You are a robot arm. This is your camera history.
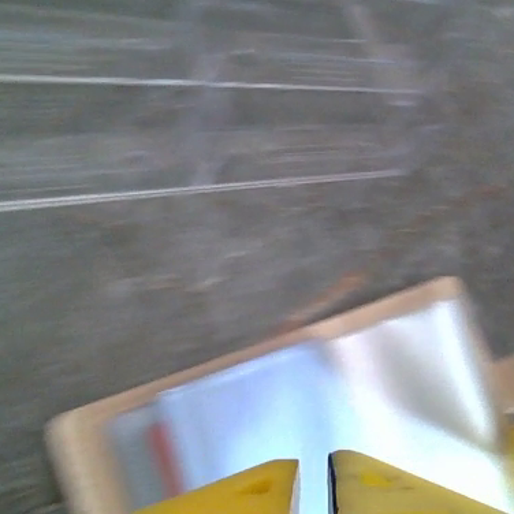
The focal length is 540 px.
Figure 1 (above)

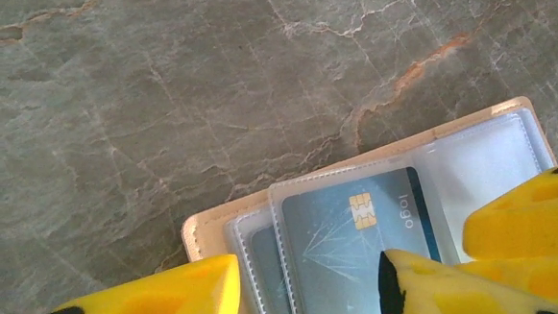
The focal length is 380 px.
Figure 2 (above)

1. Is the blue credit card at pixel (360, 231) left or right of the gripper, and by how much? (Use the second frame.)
right: 1.7 centimetres
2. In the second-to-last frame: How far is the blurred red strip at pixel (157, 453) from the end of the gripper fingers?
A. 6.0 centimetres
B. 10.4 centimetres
A
